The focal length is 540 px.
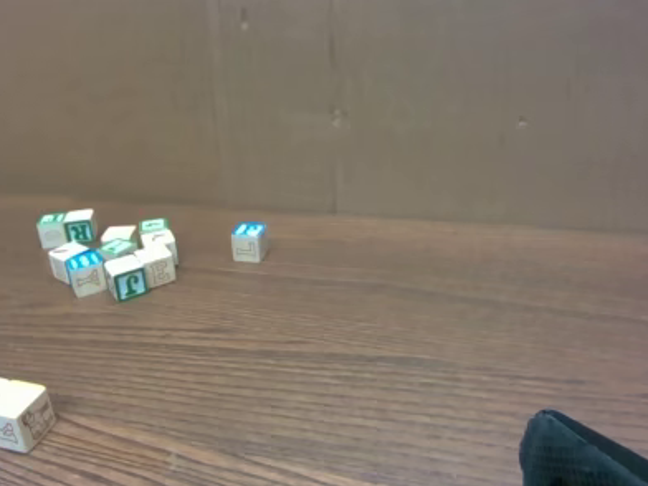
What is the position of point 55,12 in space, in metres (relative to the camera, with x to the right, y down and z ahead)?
(-0.336, -0.290, 0.634)

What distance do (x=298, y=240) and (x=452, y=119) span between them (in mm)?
205

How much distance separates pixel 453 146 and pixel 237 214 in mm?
267

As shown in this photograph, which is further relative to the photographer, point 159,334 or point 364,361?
point 159,334

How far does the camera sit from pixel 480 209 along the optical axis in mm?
607

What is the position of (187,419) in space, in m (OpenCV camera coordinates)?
(-0.092, 0.118, 0.352)

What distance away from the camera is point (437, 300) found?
478 mm

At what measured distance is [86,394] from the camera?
1.226 ft

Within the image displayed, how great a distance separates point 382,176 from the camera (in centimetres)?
61.8

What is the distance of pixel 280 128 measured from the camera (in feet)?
2.044

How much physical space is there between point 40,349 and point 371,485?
290 millimetres

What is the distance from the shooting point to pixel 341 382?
38.4 centimetres

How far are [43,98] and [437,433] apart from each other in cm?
65.8

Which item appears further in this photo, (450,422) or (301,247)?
(301,247)

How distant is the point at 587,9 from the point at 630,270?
9.33 inches

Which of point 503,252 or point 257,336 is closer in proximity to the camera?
point 257,336

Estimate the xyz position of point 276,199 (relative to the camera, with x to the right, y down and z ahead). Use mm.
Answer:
(-60, -55, 667)

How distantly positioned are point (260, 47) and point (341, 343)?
1.137 feet

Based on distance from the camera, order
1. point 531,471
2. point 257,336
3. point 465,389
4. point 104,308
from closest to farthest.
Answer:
point 531,471, point 465,389, point 257,336, point 104,308

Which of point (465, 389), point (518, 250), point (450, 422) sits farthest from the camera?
point (518, 250)

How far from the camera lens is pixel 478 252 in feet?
1.824

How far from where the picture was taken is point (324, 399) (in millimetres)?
369

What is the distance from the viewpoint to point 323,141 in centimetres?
61.7
